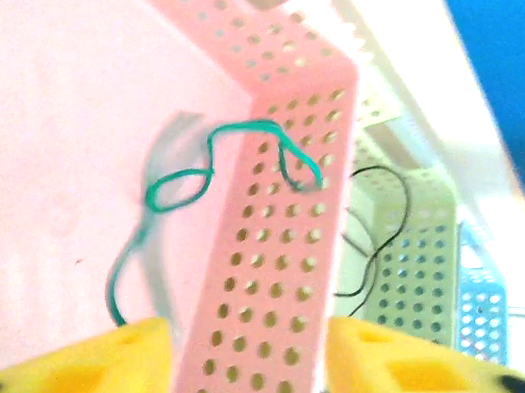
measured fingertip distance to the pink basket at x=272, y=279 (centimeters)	12.4
